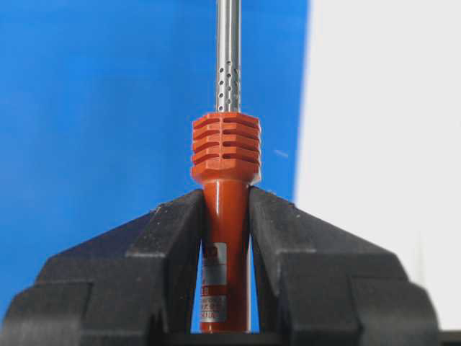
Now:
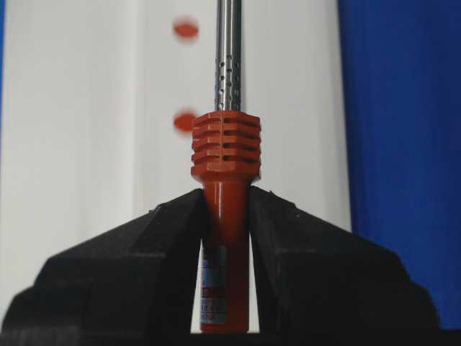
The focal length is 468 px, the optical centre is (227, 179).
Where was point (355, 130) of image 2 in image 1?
out of view
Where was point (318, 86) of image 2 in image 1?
out of view
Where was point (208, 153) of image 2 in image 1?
moved
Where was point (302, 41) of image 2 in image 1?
out of view
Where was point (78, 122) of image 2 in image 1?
[383, 206]
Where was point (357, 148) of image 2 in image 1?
out of view
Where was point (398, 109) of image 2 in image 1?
out of view
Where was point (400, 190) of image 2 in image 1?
out of view
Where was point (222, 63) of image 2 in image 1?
moved
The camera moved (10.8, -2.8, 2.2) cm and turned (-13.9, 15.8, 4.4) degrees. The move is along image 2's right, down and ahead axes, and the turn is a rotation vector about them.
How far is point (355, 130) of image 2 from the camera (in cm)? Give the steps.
Same point in image 1: out of view, so can't triangulate
Depth ≈ 32.3 cm
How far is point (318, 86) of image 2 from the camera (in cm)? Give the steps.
Same point in image 1: out of view, so can't triangulate
Depth ≈ 32.1 cm
